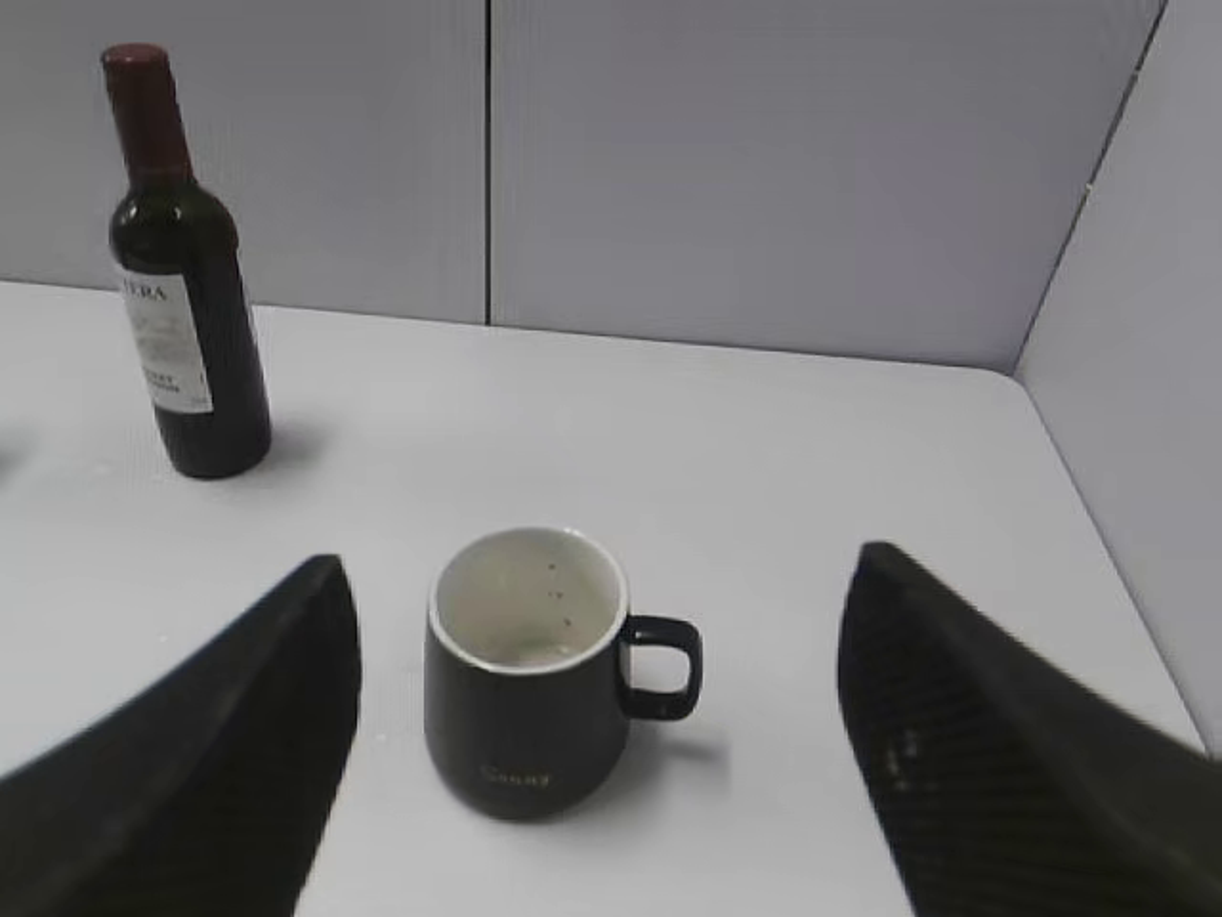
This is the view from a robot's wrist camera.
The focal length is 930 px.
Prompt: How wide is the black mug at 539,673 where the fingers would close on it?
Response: Around 10.5 cm

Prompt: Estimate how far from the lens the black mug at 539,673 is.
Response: Around 33.6 cm

